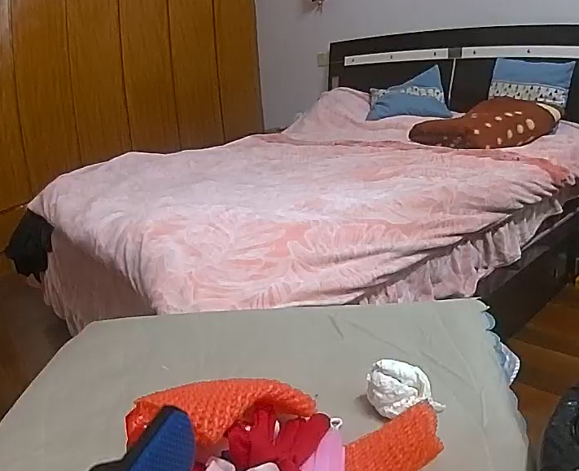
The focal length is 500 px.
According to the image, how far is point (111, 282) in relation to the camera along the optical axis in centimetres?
112.4

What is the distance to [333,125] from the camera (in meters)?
2.629

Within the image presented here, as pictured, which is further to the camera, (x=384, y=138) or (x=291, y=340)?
(x=384, y=138)

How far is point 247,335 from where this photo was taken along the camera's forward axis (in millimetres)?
633

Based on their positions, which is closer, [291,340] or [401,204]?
[291,340]

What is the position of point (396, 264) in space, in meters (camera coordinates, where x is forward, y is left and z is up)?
(1.002, -0.218, -0.058)

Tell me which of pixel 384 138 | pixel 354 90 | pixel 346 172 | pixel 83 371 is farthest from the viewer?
pixel 354 90

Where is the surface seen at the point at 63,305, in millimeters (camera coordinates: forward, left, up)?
(1639, 814, -227)

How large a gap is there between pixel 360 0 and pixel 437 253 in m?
2.442

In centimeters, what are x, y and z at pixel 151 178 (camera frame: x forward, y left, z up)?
(171.5, 49.2, 20.0)

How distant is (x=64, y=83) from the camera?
2971 millimetres

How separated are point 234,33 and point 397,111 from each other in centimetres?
188.0

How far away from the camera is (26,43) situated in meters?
2.727

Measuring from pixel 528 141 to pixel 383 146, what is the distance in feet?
1.898

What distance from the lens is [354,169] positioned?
1503mm

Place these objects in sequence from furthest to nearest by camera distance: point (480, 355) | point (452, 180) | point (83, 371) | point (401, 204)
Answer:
point (452, 180) → point (401, 204) → point (83, 371) → point (480, 355)

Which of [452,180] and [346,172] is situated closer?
[452,180]

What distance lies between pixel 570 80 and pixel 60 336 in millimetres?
2508

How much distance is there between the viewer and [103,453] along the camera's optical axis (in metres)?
0.442

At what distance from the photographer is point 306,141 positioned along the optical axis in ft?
7.721

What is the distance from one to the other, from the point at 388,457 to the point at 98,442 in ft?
0.980

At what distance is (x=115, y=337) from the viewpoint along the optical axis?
0.682m

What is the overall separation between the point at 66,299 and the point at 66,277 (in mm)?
112
